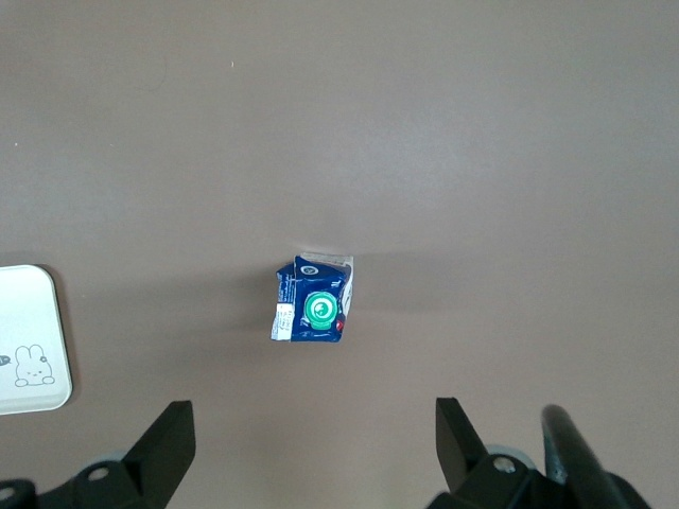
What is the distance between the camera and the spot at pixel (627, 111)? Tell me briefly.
The spot at pixel (627, 111) appears at a camera distance of 56.2 centimetres.
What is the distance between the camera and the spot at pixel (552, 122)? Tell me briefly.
The spot at pixel (552, 122) appears at a camera distance of 56.5 centimetres.
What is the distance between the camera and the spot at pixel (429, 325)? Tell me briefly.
The spot at pixel (429, 325) appears at a camera distance of 60.3 centimetres.
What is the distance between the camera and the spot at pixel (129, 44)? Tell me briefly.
The spot at pixel (129, 44) appears at a camera distance of 55.6 centimetres.
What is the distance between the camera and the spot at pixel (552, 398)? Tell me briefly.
The spot at pixel (552, 398) appears at a camera distance of 61.6 centimetres.
